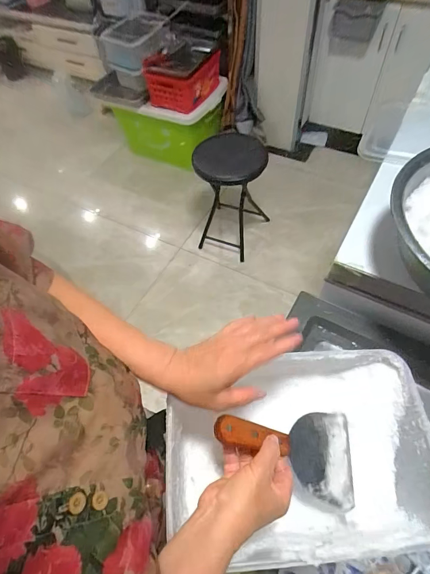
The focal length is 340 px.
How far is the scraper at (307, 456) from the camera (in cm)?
40.6
